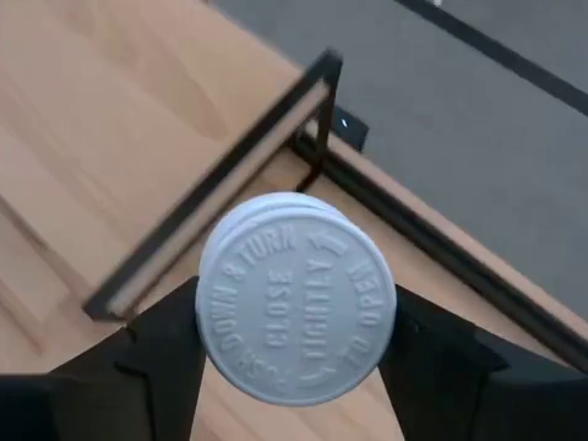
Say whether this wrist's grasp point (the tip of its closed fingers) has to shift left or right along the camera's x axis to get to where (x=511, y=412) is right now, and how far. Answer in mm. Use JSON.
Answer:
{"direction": "right", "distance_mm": 30}

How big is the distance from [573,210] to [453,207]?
1.177 ft

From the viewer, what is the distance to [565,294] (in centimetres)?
123.0

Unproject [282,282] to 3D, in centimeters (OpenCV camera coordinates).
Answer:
(-0.3, 1.3, 8.4)

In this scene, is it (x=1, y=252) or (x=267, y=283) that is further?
(x=1, y=252)

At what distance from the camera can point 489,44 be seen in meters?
1.460

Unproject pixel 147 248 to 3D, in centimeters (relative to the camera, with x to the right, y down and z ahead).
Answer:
(-7.7, 1.5, 20.3)

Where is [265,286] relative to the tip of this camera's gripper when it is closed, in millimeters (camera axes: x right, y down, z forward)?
(-6, -5, -26)

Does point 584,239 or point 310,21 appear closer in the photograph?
point 584,239

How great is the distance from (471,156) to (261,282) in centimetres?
140.3

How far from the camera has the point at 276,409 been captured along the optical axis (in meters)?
0.350

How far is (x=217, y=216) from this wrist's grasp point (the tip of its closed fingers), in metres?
0.146

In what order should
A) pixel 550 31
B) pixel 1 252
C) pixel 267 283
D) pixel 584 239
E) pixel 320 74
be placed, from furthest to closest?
1. pixel 550 31
2. pixel 584 239
3. pixel 1 252
4. pixel 320 74
5. pixel 267 283

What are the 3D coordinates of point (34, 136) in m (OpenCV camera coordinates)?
(-0.177, -0.057, 0.255)

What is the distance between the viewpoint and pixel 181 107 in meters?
0.262

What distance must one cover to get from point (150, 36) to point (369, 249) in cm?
26.4

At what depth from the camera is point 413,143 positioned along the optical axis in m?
1.352

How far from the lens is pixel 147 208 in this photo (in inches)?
9.54

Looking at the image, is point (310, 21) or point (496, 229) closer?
point (496, 229)

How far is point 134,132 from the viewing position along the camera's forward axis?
25.6 centimetres

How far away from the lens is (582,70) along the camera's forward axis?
143.8 centimetres

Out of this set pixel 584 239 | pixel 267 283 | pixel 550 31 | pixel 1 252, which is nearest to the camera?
pixel 267 283

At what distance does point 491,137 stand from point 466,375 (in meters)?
1.464

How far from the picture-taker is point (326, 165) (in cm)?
40.0

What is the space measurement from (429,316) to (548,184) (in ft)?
4.801

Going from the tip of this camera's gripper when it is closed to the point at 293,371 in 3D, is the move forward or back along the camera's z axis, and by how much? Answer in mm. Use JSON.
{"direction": "back", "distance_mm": 22}
